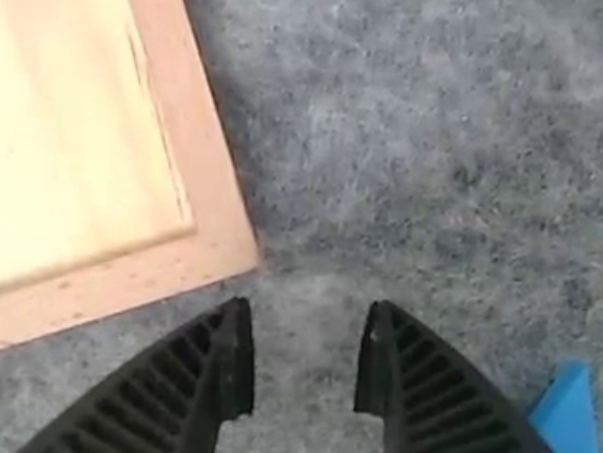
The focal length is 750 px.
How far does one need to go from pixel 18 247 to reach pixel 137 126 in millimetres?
33

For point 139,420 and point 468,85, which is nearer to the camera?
point 139,420

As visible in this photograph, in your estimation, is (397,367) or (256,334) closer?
(397,367)

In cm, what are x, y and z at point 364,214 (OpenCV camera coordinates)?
(1.3, -0.3, 15.6)

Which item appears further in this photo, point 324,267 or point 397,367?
point 324,267

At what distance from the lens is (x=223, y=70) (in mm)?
153

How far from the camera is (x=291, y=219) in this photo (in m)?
0.154

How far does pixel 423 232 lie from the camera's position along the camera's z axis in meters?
0.157

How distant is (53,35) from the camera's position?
0.480ft

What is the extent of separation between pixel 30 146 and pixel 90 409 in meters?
0.066

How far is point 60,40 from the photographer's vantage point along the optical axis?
14.6 cm

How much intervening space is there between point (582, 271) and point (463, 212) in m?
0.029

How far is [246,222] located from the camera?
5.68 inches

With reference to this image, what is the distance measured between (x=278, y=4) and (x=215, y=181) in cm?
4.1

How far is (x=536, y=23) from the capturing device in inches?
6.28

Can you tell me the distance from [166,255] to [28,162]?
0.108 ft

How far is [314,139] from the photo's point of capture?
155 mm

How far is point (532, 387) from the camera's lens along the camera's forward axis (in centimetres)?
16.1

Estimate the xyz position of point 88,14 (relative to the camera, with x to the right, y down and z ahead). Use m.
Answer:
(-0.042, -0.042, 0.147)

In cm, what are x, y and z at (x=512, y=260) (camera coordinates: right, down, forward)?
(4.5, 0.7, 16.0)

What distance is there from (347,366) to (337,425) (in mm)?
12
